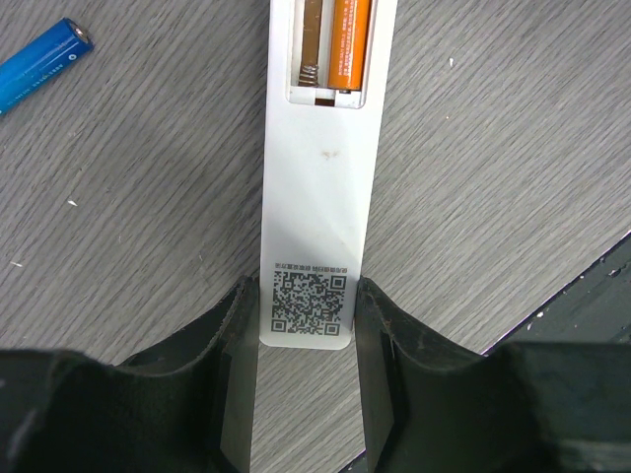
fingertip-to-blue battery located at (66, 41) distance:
11.1 centimeters
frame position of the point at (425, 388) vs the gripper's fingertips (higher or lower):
lower
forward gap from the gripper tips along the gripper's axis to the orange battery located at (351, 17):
3.7 centimeters
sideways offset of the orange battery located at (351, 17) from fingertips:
1.4 centimeters right
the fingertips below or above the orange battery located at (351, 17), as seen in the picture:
below
